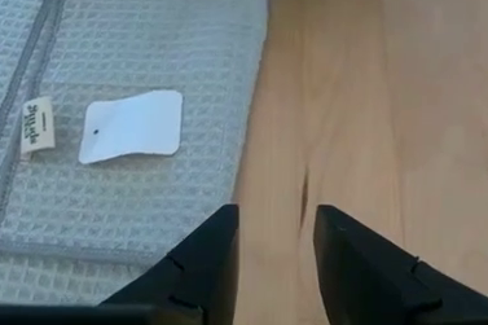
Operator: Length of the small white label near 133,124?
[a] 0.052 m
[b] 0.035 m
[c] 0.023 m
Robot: [a] 0.052 m
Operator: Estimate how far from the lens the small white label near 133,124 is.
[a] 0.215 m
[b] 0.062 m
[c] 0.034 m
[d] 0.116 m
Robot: [a] 0.215 m
